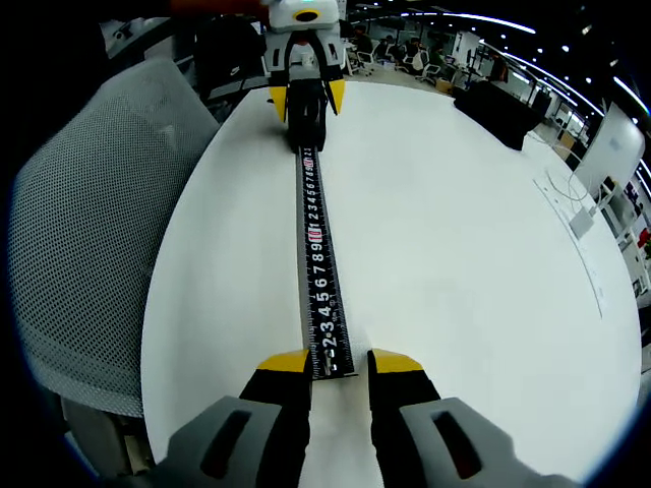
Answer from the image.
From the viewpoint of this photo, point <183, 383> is 10.4 cm away.
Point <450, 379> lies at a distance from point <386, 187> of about 18.6 cm.
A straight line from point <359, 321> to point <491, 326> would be 11.4 cm long.
